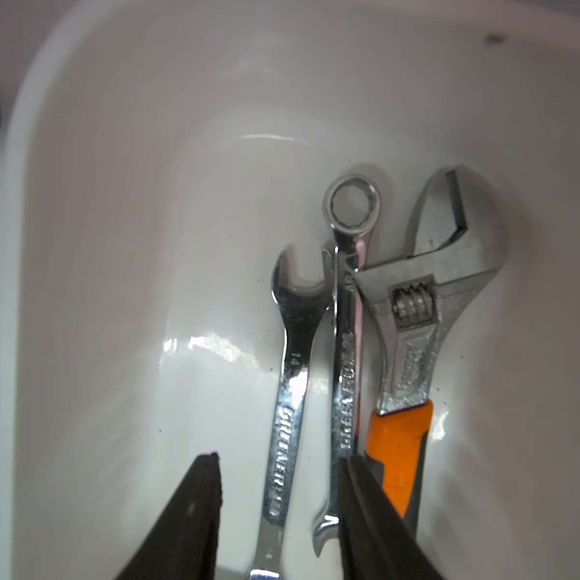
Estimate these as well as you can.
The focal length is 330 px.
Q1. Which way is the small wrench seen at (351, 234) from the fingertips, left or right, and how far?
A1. 2.5 cm to the right

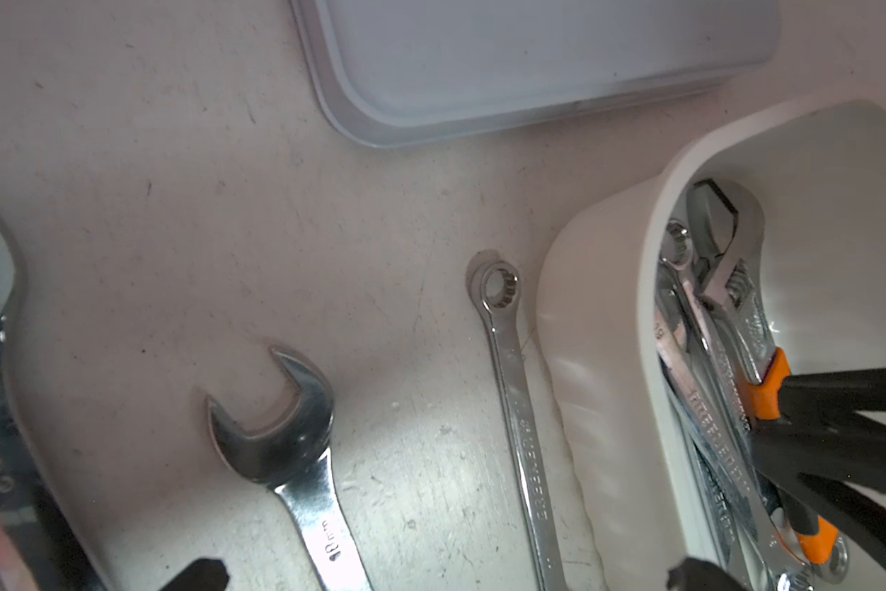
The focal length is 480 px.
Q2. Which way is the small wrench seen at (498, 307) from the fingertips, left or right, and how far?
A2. 1.8 cm to the right

